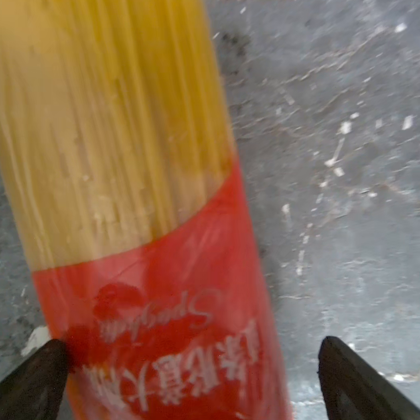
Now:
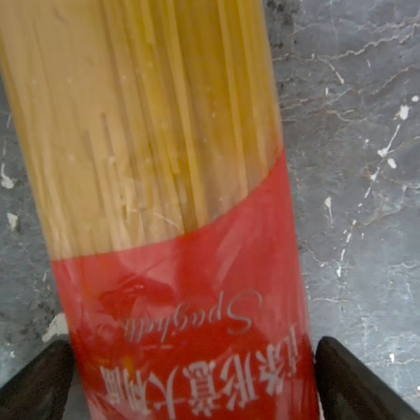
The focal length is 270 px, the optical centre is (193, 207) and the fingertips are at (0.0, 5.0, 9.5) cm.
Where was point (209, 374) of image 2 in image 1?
[175, 366]
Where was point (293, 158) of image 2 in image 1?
[252, 171]
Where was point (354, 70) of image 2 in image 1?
[300, 92]
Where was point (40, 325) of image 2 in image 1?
[19, 339]
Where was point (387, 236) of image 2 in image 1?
[339, 236]
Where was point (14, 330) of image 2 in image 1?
out of view
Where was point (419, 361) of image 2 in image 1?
[376, 348]
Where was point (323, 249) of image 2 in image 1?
[283, 251]
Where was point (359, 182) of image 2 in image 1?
[311, 190]
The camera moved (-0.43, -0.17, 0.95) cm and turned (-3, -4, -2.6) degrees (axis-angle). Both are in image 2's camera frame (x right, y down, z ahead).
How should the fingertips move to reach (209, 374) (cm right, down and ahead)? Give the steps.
Same point in image 1: (175, 366)
Lens distortion: small
With the camera's turn undone = (175, 366) rotated by (3, 4, 2.6) degrees = (187, 347)
Shift in y = 347 - 374 = -27 px
Pixels from centre = 347 - 207 = 140 px
Depth = (focal length * move down - pixels from centre * move ahead) / shift = (270 * (-0.17) - 140 * 0.95) / (-27) = (-45.9 - 133) / (-27) = -178.9 / (-27) = 6.6 cm
Right of the camera: about 0.4 cm
Down from the camera: about 3.9 cm
Offset = (right, down, depth) - fingertips = (0.4, 3.9, 6.6) - (0.0, 5.0, 9.5) = (0.4, -1.1, -2.9) cm
If I closed now, would that point be between the fingertips? no
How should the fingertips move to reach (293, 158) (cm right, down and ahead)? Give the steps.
Same point in image 1: (252, 171)
Lens distortion: small
With the camera's turn undone = (252, 171) rotated by (3, 4, 2.6) degrees = (275, 159)
Shift in x = 275 - 293 = -18 px
Pixels from centre = 275 - 193 = 82 px
Depth = (focal length * move right - pixels from centre * move ahead) / shift = (270 * (-0.43) - 82 * 0.95) / (-18) = (-116.1 - 77.9) / (-18) = -194 / (-18) = 10.8 cm
Right of the camera: about 4.0 cm
Down from the camera: about -1.8 cm
Offset = (right, down, depth) - fingertips = (4.0, -1.8, 10.8) - (0.0, 5.0, 9.5) = (4.0, -6.8, 1.3) cm
If I closed now, would that point be between the fingertips? no
